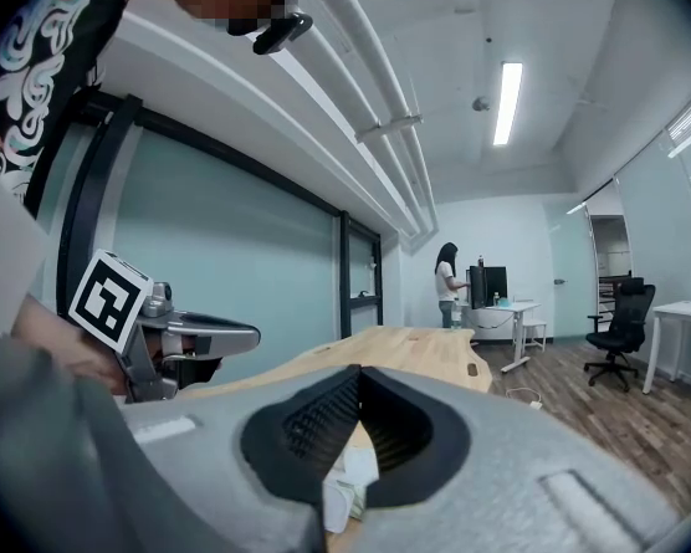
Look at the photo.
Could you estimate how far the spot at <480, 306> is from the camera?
1.93 m

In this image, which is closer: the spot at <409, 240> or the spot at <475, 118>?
the spot at <475, 118>

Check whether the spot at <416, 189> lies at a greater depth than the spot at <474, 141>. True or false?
true

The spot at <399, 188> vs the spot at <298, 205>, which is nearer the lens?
the spot at <298, 205>

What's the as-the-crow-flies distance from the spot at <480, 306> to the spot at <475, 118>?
2.59 m

